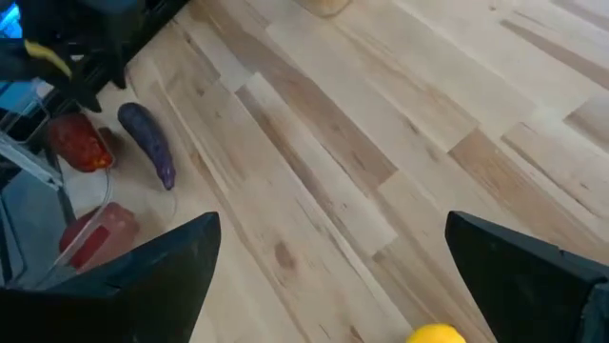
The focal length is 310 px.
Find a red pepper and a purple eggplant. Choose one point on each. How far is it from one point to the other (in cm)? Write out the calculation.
Red pepper: at (77, 143), depth ≈ 41.2 cm
Purple eggplant: at (136, 119), depth ≈ 43.4 cm
Offset in the image plane ≈ 7.6 cm
Depth offset = 43.4 - 41.2 = 2.2 cm
Total distance = √(offset in the image plane² + depth offset²) = √(7.6² + 2.2²) = 7.9 cm
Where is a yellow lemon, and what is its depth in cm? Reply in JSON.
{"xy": [441, 329], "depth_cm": 24.3}
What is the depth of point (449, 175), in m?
0.299
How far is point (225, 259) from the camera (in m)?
0.360
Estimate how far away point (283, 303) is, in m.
0.323
